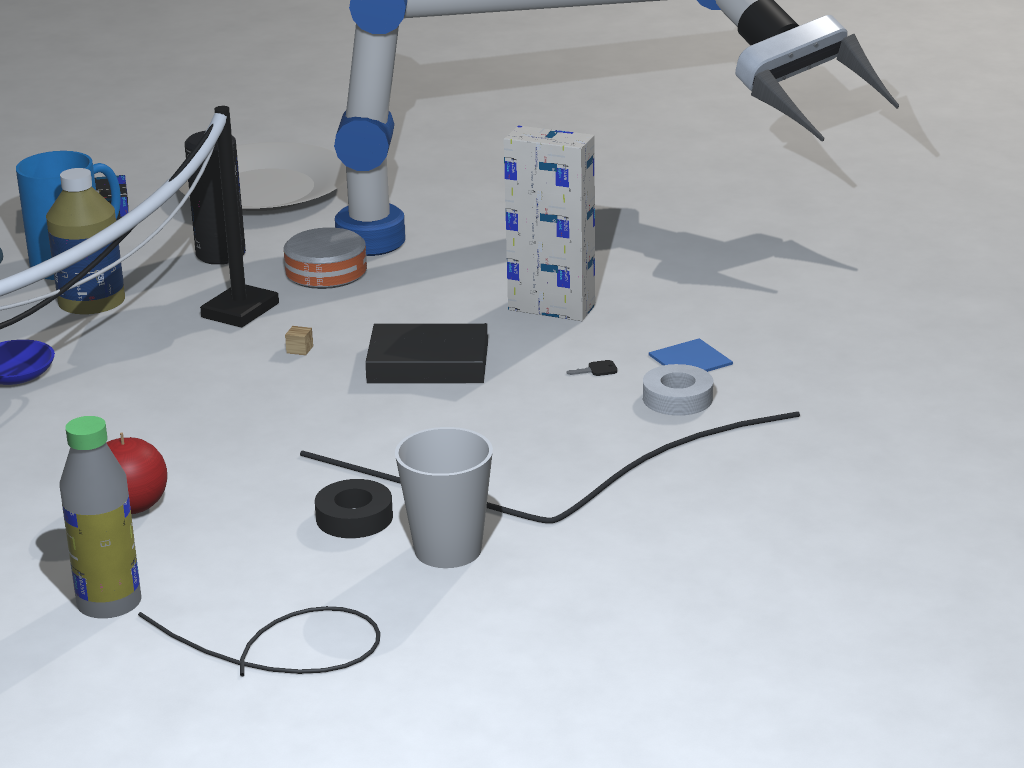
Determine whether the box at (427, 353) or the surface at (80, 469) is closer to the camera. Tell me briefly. That's the surface at (80, 469).
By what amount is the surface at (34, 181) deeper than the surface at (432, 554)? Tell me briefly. 0.46 meters behind.
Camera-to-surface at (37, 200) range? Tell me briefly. Estimated at 2.15 meters.
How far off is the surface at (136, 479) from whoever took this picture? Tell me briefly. It's about 1.74 meters away.
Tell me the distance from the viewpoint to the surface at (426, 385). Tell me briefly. I'd say 1.96 meters.
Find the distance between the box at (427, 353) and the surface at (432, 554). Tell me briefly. Around 0.33 meters, point to point.
